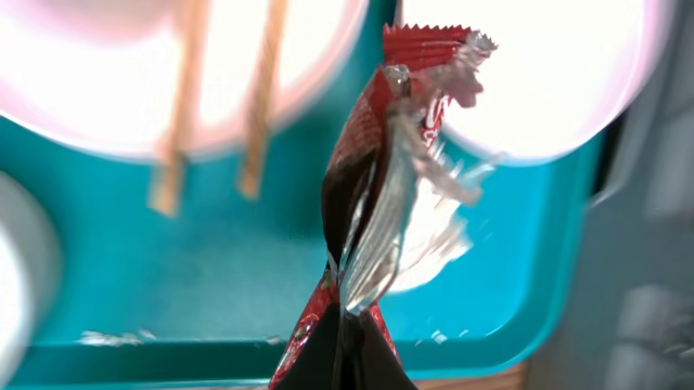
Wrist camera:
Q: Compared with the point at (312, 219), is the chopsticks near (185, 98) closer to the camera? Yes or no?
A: yes
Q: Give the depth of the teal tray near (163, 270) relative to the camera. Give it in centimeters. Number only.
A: 17.6
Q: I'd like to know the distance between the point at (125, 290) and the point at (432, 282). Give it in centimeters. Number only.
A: 16.4
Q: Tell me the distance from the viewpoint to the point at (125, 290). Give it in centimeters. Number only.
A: 17.4
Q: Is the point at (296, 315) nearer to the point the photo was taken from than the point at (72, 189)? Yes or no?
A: no
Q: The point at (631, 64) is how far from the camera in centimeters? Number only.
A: 15.6
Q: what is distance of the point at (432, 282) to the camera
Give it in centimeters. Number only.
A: 20.7
